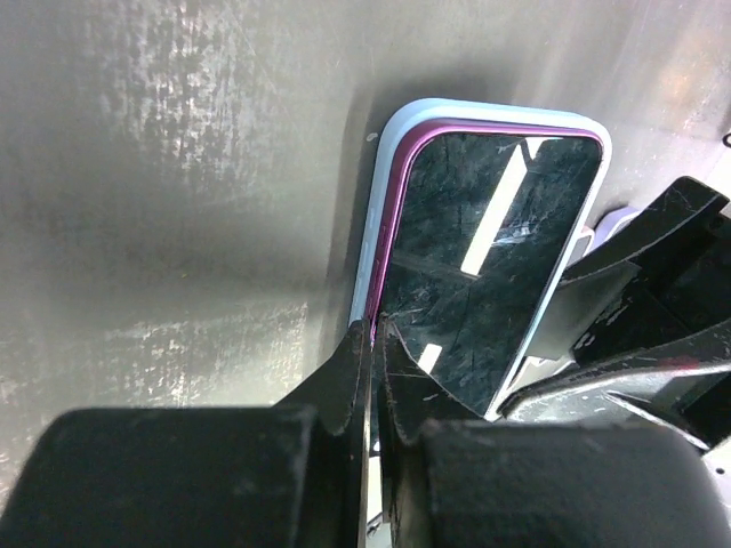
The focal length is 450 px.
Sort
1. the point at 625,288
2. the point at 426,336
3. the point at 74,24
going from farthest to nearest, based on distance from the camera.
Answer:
the point at 625,288, the point at 426,336, the point at 74,24

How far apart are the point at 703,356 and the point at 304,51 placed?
16.2 centimetres

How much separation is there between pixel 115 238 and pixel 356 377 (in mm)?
57

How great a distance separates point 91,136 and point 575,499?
0.289 ft

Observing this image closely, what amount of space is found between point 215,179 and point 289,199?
2.2 cm

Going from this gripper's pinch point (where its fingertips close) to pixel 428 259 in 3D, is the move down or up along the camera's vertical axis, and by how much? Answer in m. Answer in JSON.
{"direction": "up", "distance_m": 0.024}

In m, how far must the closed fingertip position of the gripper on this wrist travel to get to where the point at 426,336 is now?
0.025

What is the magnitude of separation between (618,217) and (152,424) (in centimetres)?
36.9

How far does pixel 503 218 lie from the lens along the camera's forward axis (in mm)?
145

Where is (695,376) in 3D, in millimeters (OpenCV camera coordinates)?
(123, 39, 167)

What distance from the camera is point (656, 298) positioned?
198 millimetres

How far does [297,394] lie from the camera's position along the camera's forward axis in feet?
0.285

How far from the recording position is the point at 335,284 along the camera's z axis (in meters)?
0.150

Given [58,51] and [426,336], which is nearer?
[58,51]

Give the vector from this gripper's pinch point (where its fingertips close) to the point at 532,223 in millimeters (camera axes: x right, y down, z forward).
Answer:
(54, -37, 2)

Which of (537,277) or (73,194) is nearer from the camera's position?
(73,194)

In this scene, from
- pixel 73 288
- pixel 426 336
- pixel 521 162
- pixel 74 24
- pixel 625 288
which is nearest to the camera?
pixel 74 24

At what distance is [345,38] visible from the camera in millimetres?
102

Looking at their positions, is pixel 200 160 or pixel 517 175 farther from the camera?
pixel 517 175

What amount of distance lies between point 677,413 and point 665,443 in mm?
180

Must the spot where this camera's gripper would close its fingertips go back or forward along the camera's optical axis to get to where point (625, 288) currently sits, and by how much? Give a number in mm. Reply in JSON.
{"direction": "forward", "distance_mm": 45}

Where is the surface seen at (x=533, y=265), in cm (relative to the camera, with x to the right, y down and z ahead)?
(6.0, -0.3, 16.3)

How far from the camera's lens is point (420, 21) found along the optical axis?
0.379 feet

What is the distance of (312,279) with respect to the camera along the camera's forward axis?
140 millimetres

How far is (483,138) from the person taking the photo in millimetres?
124

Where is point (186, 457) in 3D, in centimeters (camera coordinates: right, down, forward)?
(-1.3, 1.3, 3.2)

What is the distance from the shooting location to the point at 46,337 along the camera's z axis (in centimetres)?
9.0
